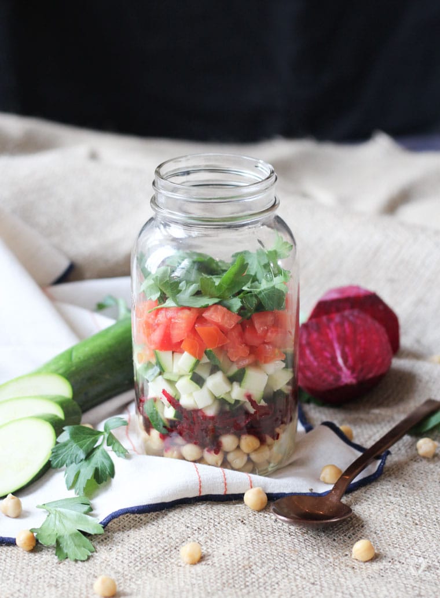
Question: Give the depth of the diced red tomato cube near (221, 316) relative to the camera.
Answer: 0.649 meters

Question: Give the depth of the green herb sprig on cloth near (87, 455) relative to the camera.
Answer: 0.683 meters

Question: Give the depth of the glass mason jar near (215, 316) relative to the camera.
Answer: 0.649 meters

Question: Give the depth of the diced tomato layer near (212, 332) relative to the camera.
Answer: 0.650 meters

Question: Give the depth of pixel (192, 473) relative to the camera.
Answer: 0.670 meters

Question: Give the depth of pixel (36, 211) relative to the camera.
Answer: 1.002 meters

